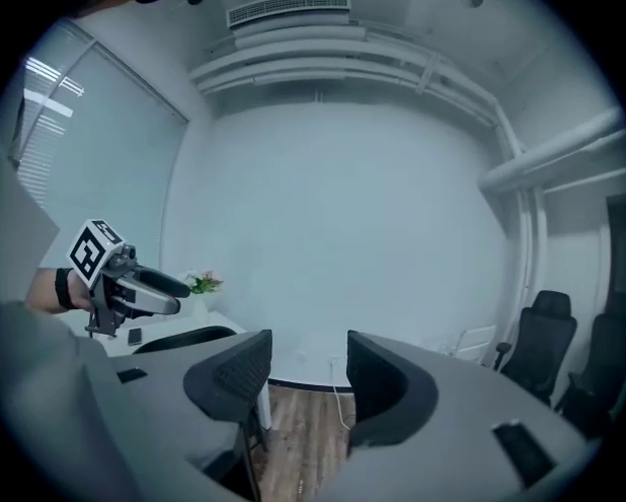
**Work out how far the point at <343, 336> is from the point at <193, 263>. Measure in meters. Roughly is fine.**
~1.46m.

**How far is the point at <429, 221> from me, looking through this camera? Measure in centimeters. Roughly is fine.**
~106cm.

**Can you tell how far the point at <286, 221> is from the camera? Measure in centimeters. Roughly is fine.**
~114cm.

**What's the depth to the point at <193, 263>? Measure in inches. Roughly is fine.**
~47in.

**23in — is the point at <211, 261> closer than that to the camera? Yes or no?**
No.

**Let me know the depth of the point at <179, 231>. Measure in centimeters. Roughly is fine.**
~107cm.

